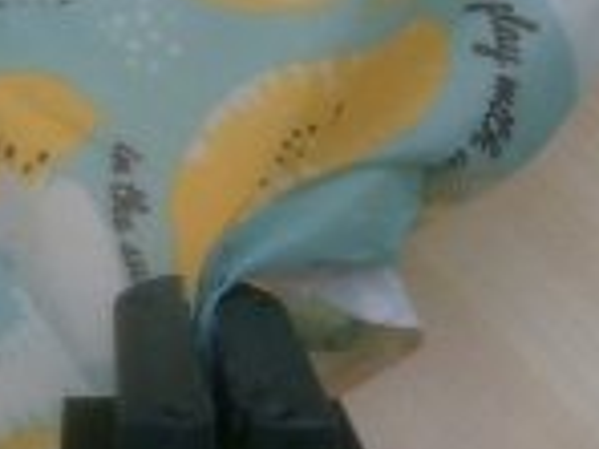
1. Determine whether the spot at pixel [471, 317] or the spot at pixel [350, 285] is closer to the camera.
The spot at pixel [350, 285].
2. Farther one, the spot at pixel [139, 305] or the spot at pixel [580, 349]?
The spot at pixel [580, 349].
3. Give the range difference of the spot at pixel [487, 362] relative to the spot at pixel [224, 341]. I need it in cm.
7.8 cm.
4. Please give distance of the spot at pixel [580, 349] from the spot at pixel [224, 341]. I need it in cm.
10.0 cm.
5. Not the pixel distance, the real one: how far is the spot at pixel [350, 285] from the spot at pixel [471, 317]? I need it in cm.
6.5 cm.
